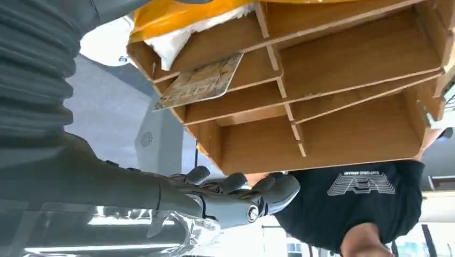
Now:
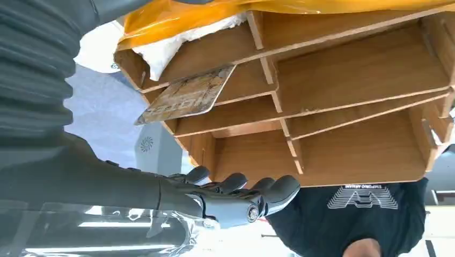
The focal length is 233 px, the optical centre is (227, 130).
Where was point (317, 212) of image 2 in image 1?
[318, 199]
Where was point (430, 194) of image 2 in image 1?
[426, 180]
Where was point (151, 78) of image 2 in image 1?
[162, 68]
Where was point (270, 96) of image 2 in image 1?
[275, 82]
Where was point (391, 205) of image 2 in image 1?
[389, 190]
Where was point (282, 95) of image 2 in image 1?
[286, 81]
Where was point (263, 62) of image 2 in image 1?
[269, 50]
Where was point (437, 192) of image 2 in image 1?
[432, 178]
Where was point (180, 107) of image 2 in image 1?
[195, 93]
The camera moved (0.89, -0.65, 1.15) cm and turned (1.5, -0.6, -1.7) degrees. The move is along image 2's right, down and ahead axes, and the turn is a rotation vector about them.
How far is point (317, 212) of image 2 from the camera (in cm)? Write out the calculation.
Same point in image 1: (318, 199)
Lens distortion: small
Without the rotation = (318, 199) rotated by (-1.5, 0.6, 1.7) degrees = (319, 209)
Disparity in y = 209 - 212 = -3 px, too small to triangulate
Depth by eye ≈ 71.5 cm
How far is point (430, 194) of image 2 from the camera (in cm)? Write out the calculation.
Same point in image 1: (426, 180)
Lens distortion: small
Without the rotation = (426, 180) rotated by (-1.5, 0.6, 1.7) degrees = (430, 193)
Disparity in y = 193 - 194 = -1 px, too small to triangulate
Depth by eye ≈ 204.2 cm
